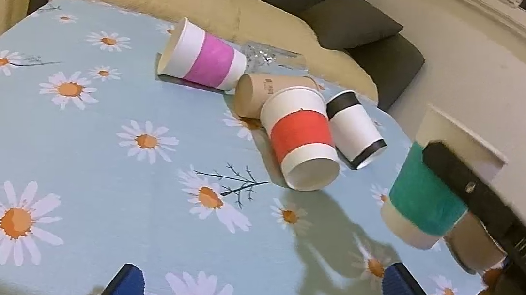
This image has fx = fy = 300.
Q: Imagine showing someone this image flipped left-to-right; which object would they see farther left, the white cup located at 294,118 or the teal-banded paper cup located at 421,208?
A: The teal-banded paper cup
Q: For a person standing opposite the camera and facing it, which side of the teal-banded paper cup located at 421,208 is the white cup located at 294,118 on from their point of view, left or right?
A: Right
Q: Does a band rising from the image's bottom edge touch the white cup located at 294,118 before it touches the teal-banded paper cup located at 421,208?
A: No
